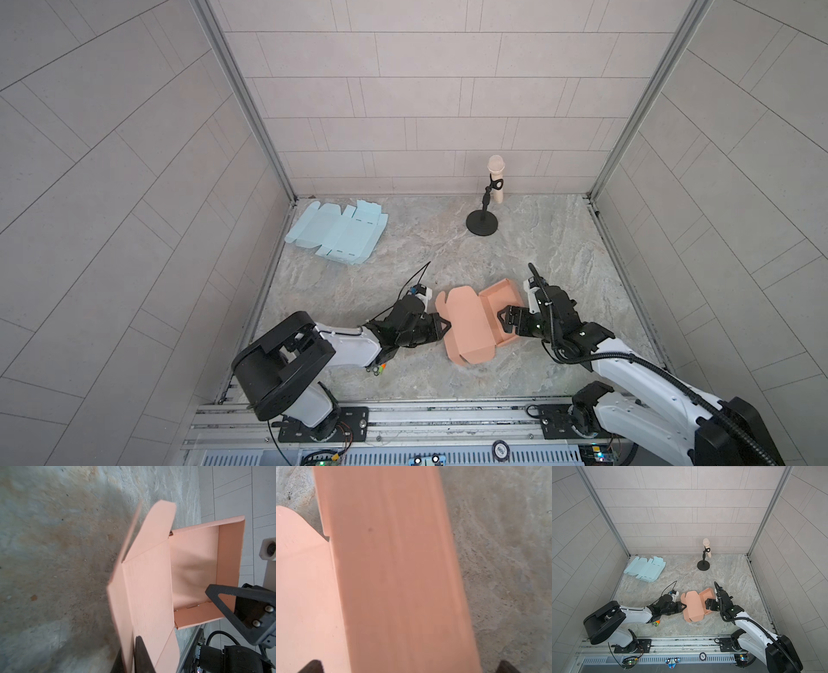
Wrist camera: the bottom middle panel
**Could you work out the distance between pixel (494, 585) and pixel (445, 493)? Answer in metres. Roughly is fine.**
roughly 0.08 m

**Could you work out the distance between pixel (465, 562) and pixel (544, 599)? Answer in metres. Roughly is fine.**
roughly 0.05 m

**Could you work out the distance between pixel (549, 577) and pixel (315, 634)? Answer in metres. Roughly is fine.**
roughly 0.19 m

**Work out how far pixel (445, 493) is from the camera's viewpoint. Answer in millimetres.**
roughly 160 mm

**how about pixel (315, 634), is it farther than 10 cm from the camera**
yes

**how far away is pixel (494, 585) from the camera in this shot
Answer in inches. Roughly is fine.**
roughly 5 in

